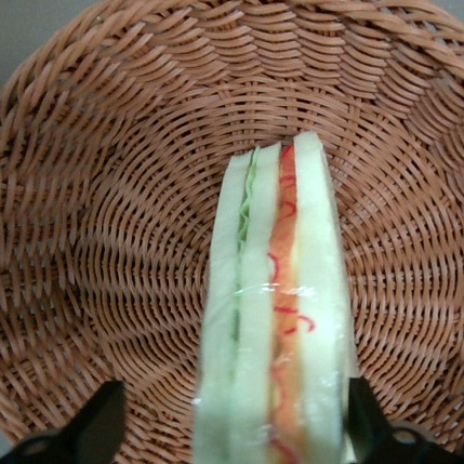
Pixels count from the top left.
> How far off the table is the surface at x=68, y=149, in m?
0.029
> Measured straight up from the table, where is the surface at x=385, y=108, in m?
0.017
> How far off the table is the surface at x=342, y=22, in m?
0.049
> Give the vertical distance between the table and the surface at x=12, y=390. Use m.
0.046
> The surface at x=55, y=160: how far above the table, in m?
0.031
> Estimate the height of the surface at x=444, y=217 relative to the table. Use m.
0.015
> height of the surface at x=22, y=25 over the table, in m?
0.000
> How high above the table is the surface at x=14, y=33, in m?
0.000
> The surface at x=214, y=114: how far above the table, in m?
0.017
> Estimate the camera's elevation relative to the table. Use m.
0.230
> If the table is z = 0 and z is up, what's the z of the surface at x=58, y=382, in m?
0.031
